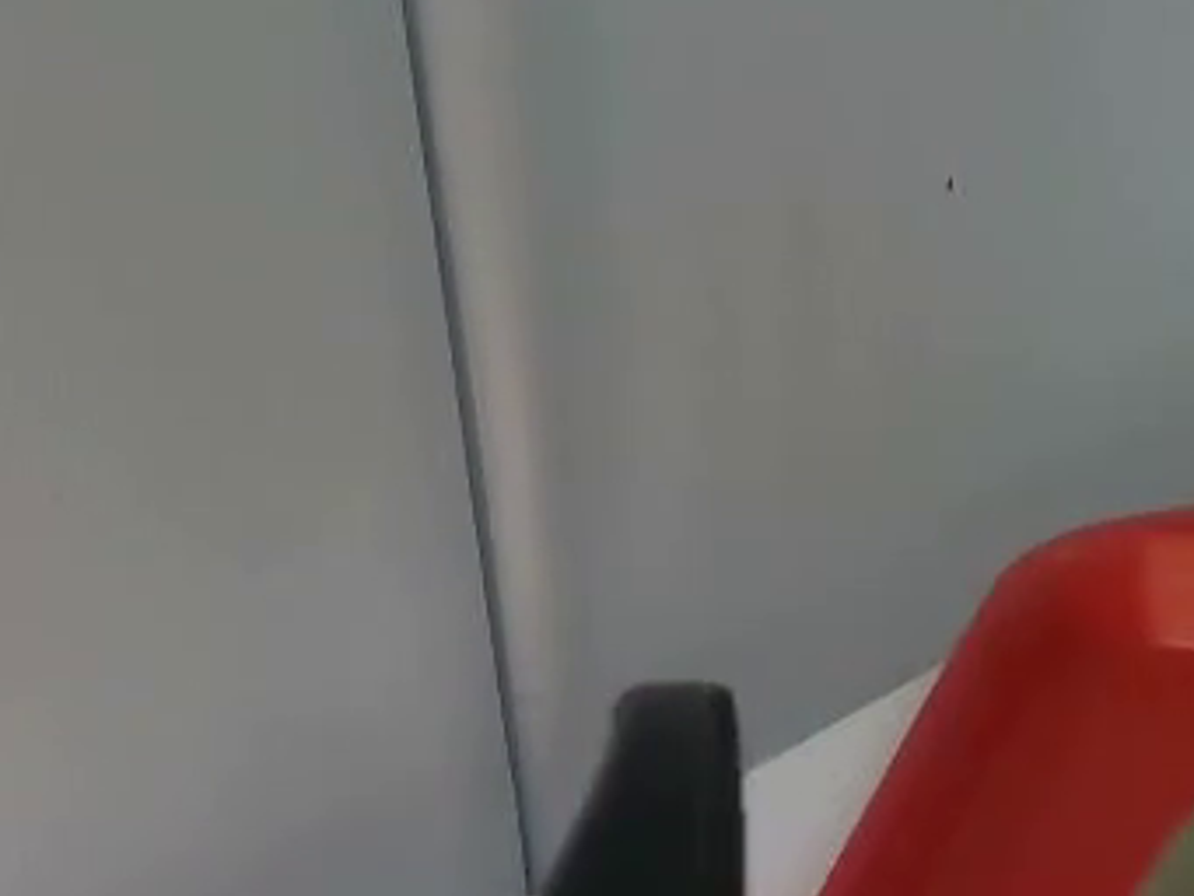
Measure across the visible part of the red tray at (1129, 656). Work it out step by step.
Actual size ≈ 4.2 cm
Opposite edges: (933, 694), (1167, 829)
Apparent size = √((1167 - 933)² + (829 - 694)²) = 270 px
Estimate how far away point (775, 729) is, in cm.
41.9
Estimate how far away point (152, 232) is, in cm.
30.4
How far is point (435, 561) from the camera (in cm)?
35.5
